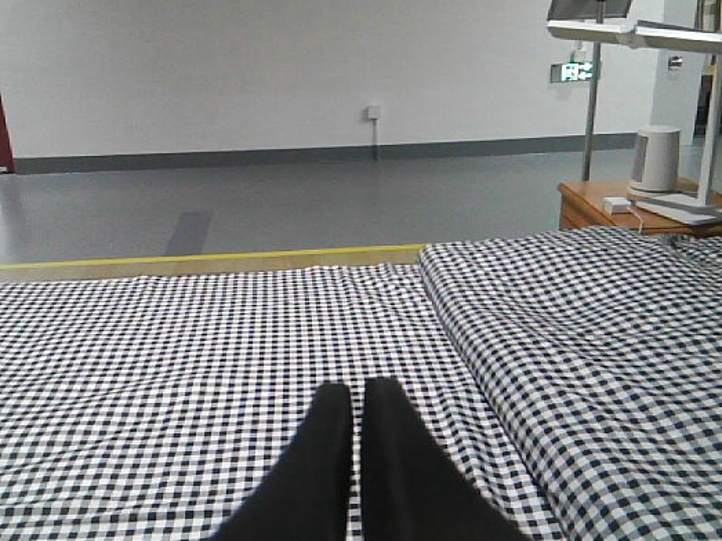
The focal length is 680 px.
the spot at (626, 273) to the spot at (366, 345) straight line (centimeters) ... 47.0
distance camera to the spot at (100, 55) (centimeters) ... 426.2
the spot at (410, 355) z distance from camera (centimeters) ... 109.1
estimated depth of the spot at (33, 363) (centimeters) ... 111.4
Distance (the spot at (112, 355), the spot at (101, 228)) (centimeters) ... 251.0
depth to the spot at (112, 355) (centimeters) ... 113.1
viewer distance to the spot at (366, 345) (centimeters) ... 112.9
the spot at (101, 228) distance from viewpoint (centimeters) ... 344.8
